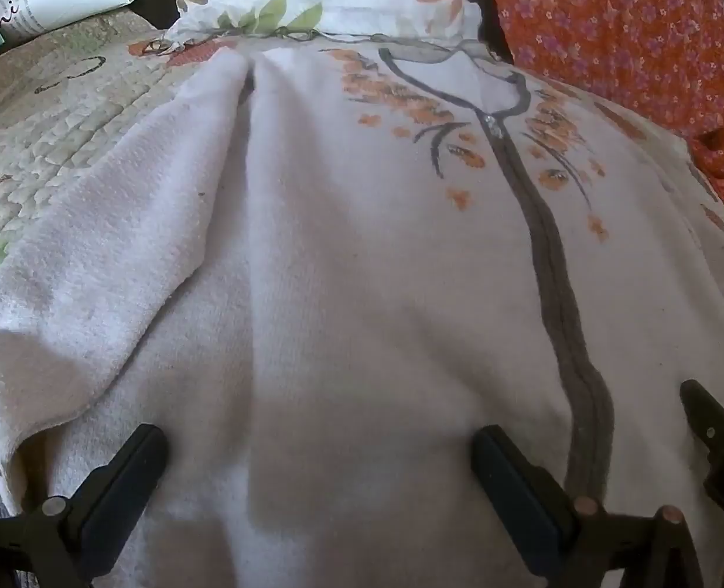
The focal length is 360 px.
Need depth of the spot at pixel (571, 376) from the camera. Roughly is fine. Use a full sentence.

The distance from the camera to the spot at pixel (571, 376) is 11 cm.

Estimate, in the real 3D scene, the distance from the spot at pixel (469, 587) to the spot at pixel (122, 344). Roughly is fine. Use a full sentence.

The real-world distance between the spot at pixel (469, 587) and the spot at pixel (122, 344) is approximately 13 cm.

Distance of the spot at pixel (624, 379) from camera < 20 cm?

Yes.

